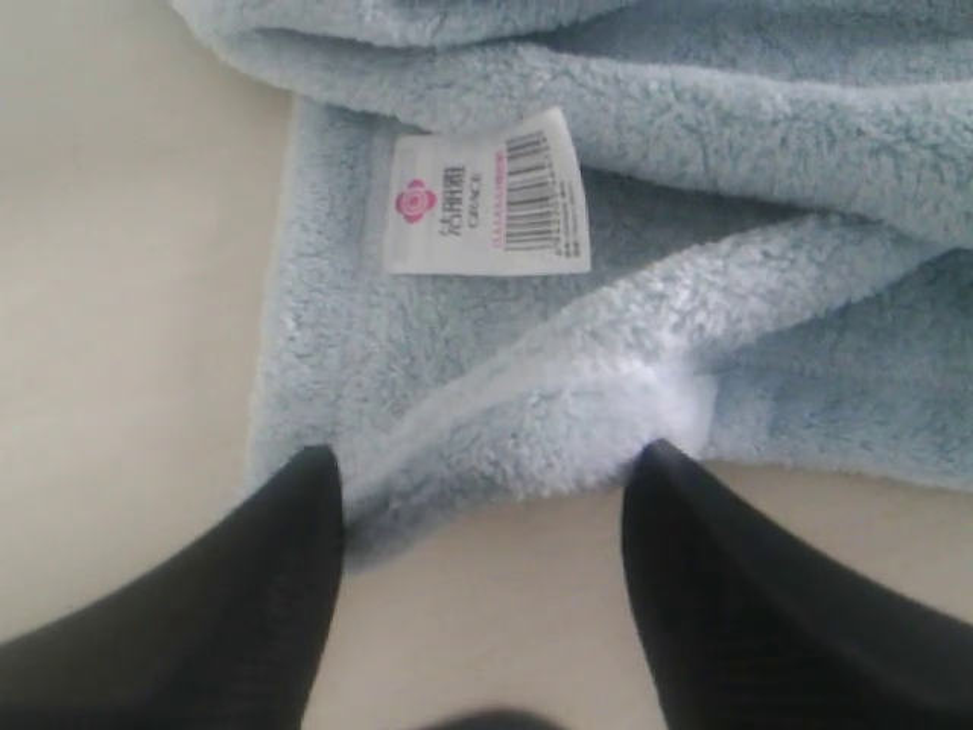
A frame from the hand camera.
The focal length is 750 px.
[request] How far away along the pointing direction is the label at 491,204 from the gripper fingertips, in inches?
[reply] 2.2 inches along the approach axis.
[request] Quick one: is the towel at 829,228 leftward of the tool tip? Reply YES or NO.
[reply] NO
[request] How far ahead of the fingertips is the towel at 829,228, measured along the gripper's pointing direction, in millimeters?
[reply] It's 30 millimeters.
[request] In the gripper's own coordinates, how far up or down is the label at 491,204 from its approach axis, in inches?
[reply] The gripper should go 1.6 inches up.
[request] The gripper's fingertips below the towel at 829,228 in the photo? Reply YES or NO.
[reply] YES.
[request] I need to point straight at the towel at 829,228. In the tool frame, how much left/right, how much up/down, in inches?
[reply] Move 2.3 inches right and 1.7 inches up.
